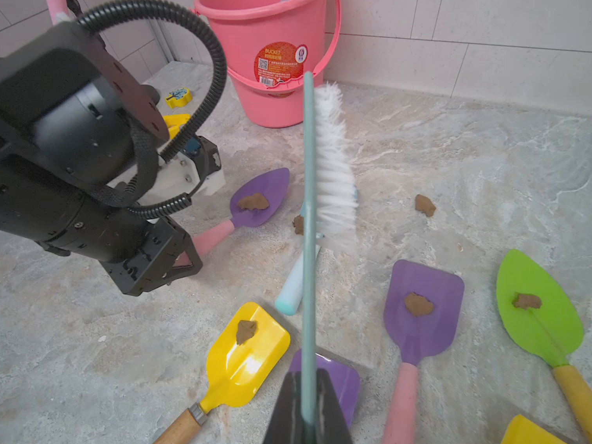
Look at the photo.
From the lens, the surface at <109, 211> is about 21.3 centimetres away.
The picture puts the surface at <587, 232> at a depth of 30.9 centimetres.
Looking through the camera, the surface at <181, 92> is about 61.7 centimetres away.
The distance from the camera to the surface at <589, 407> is 20.4 centimetres.
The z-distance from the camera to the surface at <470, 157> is 40.3 centimetres.
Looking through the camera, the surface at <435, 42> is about 47.1 centimetres away.
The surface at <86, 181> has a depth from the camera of 16.4 centimetres.
